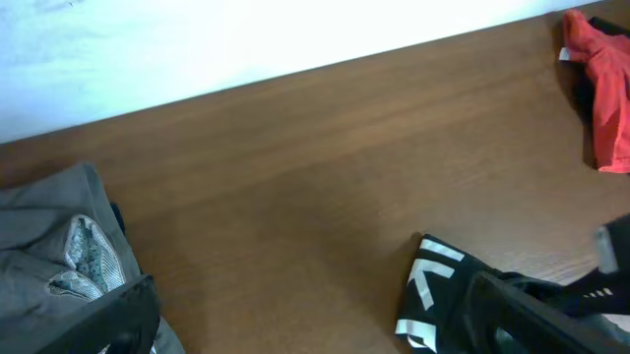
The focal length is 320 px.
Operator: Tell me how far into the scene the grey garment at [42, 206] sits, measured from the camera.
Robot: 32.2 centimeters or so.
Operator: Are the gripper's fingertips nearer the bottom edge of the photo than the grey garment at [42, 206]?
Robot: Yes.
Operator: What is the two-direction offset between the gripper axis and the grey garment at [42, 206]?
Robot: Shift 27.8 centimeters left and 9.5 centimeters down.
